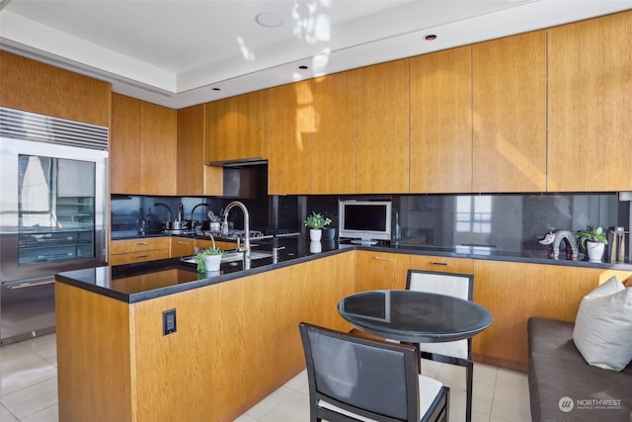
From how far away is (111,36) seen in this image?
320 cm

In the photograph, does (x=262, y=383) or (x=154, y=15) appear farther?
(x=154, y=15)

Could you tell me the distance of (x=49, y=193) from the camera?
3.25 metres

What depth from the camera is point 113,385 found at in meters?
1.55

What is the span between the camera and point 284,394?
7.58 feet

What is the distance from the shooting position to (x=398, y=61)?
3.22 m

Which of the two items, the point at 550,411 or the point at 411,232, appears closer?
the point at 550,411

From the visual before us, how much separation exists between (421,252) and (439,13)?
1850 mm

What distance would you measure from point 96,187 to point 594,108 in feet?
14.5

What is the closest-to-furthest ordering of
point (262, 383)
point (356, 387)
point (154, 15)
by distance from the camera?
point (356, 387), point (262, 383), point (154, 15)

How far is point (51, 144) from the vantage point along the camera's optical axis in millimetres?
3232

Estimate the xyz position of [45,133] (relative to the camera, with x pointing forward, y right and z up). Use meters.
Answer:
(3.18, -2.48, 0.71)

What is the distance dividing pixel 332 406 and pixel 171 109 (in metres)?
4.55

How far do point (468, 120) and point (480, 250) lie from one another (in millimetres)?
1127

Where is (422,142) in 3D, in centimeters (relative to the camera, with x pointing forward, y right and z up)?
(312, 95, 61)

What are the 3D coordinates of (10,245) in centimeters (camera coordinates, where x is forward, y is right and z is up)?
(300, -264, -30)

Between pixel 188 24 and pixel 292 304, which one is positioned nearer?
pixel 292 304

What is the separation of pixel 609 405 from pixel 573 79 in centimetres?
220

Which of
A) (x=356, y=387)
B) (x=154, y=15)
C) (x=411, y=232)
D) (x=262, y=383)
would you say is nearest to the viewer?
(x=356, y=387)

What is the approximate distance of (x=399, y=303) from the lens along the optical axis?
6.37 ft

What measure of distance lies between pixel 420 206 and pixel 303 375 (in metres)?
1.90

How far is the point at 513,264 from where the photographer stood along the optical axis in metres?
2.62

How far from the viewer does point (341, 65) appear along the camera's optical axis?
3.35 m
